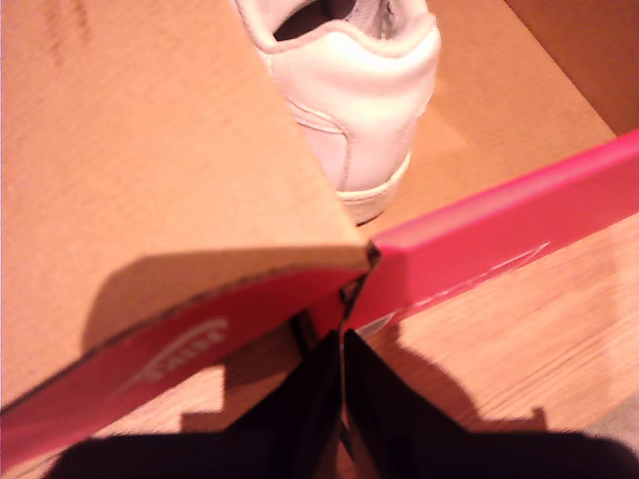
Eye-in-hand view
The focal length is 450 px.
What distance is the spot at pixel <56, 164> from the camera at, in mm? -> 124
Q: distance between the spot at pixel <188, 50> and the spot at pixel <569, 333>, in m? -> 0.197
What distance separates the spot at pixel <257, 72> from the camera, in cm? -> 11.1
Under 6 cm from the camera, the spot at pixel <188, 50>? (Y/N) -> N
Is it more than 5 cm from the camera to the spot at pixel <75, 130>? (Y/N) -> Y
